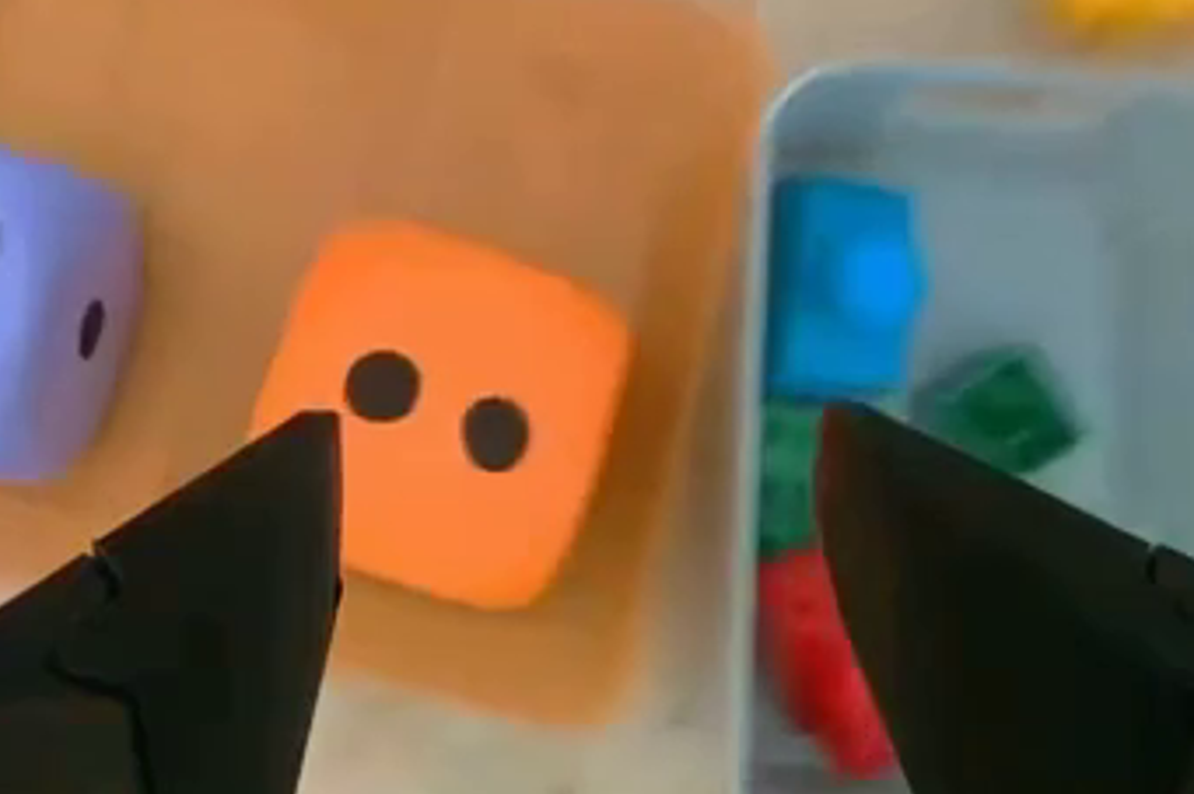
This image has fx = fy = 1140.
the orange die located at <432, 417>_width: 7.7 cm
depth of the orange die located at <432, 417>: 25.7 cm
